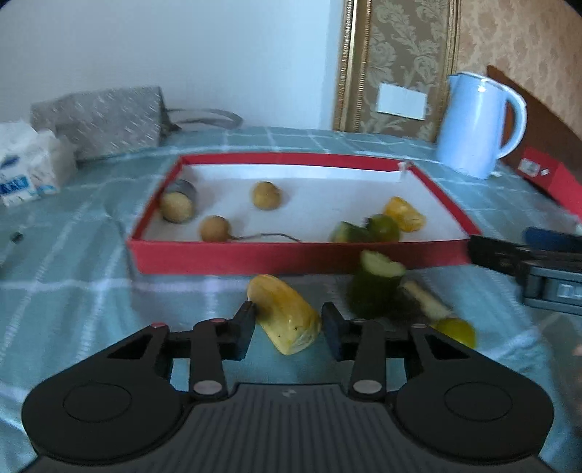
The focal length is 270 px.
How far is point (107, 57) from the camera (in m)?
0.504
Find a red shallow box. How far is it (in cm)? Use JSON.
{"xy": [328, 189], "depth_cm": 33.4}
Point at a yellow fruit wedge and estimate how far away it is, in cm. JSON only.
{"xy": [291, 324], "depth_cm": 12.9}
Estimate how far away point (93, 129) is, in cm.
36.9
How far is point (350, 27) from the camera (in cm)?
52.5
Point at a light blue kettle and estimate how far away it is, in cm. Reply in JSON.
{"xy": [469, 146], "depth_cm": 47.1}
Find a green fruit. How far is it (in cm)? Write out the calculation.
Pixel: (346, 232)
Endpoints: (332, 232), (368, 232)
Span in pixels = 368 − 332 = 36 px
Real span ≈ 2.9 cm
Depth = focal length × real span ÷ span in pixels = 270 × 2.9 ÷ 36 = 21.8 cm
